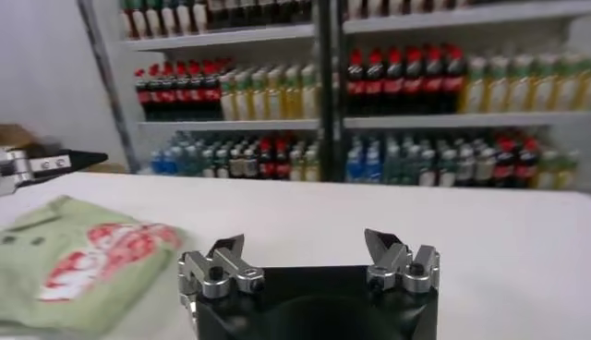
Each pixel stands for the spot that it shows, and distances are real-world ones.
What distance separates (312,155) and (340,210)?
86.0cm

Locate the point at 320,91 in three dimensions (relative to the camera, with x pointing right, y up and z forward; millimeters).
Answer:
(81, 304, 1127)

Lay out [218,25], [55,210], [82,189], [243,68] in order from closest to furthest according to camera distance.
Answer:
[55,210] < [82,189] < [218,25] < [243,68]

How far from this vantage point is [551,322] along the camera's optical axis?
0.952 ft

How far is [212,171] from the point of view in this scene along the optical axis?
1.48 meters

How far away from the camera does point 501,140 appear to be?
1.19 meters

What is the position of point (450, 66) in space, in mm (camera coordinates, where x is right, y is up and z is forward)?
(552, 393, 1111)

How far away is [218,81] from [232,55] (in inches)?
11.97

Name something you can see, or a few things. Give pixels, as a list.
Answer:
- shirt [83, 263]

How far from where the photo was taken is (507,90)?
1087 millimetres

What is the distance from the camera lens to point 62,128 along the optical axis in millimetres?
2427

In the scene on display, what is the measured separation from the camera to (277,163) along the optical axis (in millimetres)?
1392

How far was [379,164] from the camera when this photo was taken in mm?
1288

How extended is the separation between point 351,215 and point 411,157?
2.809 feet

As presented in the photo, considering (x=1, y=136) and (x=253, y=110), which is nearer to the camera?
(x=253, y=110)

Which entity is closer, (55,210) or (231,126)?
(55,210)

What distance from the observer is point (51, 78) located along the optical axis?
2.26m

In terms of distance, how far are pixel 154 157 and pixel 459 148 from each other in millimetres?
1408
